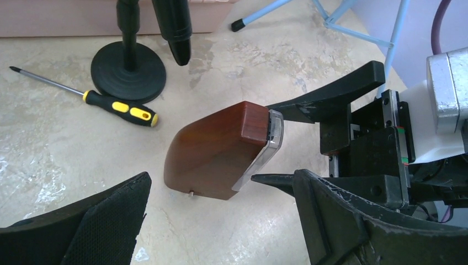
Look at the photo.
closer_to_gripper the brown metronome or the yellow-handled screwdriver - The brown metronome
